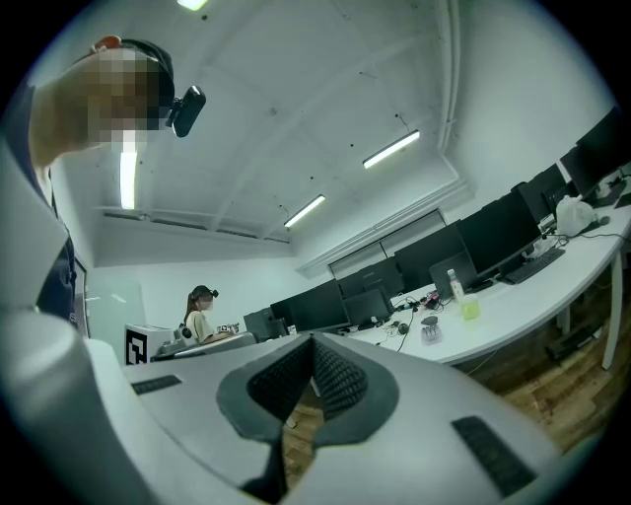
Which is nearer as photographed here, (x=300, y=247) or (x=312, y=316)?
(x=312, y=316)

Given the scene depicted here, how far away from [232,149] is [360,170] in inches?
105.69

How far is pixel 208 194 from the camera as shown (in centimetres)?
239.5

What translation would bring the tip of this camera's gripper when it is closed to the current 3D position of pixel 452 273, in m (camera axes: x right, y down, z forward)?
(0.797, 0.030, 0.572)

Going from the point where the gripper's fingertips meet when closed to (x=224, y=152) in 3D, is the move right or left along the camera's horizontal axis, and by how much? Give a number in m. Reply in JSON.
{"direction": "left", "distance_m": 1.425}

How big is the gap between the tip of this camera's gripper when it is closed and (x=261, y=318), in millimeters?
1725

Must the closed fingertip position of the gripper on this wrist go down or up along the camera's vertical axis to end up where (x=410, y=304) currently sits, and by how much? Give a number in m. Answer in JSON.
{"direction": "down", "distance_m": 0.290}

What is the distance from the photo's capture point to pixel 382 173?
3.305 m

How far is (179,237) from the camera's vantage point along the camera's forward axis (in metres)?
2.394

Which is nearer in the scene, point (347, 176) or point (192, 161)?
point (192, 161)

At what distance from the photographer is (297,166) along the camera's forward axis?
2.594 m

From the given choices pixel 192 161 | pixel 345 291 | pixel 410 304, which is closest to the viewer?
pixel 410 304

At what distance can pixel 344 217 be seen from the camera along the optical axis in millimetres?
3939

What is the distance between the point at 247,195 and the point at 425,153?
4.230 meters

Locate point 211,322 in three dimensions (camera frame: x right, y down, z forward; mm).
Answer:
(-1846, 1113, 2207)

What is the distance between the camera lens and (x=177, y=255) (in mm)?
2232

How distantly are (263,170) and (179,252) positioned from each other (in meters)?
2.256

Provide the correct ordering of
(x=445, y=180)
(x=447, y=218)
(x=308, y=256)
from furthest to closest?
1. (x=308, y=256)
2. (x=447, y=218)
3. (x=445, y=180)

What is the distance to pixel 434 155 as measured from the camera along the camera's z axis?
2.495m

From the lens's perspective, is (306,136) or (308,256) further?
(308,256)

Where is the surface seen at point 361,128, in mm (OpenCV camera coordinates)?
(826, -2357, 2104)

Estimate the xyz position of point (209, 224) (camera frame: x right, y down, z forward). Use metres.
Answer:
(-2.568, -0.849, 3.105)

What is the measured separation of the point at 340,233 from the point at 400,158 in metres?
2.464

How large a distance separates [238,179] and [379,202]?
3180 mm

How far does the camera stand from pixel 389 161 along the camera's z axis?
293.3cm

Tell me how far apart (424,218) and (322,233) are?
2.803m

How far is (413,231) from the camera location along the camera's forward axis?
338.8 centimetres
